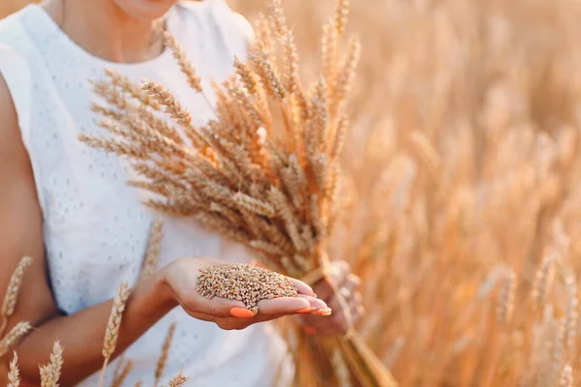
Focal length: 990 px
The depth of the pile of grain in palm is 94.9 centimeters.
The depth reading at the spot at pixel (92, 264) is 121.9 centimeters.
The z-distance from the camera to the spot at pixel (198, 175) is 110.3 centimeters.
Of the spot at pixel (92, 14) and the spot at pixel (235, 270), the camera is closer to the spot at pixel (235, 270).
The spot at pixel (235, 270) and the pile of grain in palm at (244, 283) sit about 1.7 centimeters from each other.
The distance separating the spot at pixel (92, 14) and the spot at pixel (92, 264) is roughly 31.4 centimeters.
